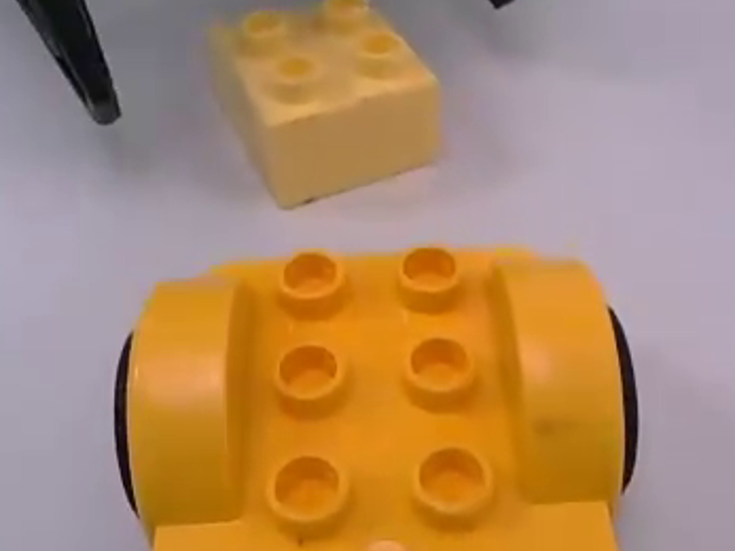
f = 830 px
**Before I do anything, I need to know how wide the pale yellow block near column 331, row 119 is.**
That'd be about 3.7 centimeters.

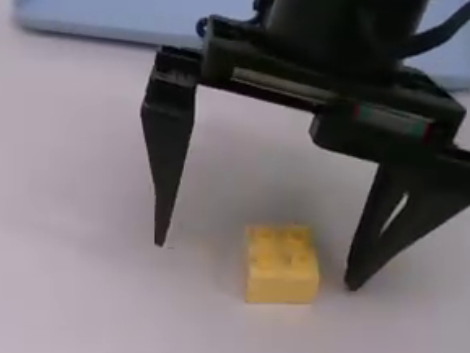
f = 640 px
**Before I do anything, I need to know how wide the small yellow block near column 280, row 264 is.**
That'd be about 3.4 centimeters.

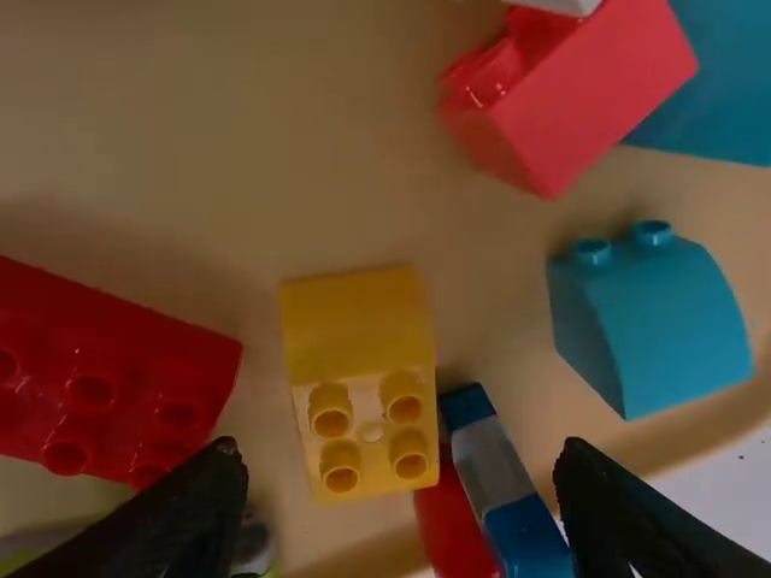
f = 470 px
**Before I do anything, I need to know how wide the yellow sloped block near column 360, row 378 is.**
That'd be about 3.1 centimeters.

